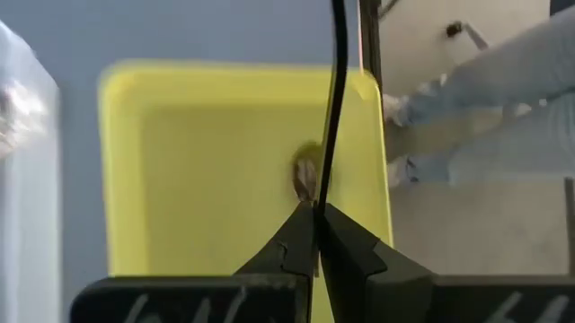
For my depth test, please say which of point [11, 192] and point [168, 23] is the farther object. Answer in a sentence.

I'd go with point [168, 23].

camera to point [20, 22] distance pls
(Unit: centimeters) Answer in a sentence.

Its depth is about 21.2 cm.

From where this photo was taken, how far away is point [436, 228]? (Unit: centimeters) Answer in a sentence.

The camera is 123.9 cm from point [436, 228].

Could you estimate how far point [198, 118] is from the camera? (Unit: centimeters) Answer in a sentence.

It's about 24.4 cm away.

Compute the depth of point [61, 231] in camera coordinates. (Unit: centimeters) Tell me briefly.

About 21.4 cm from the camera.

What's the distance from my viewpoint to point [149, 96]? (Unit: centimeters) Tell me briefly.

Looks like 21.4 cm.

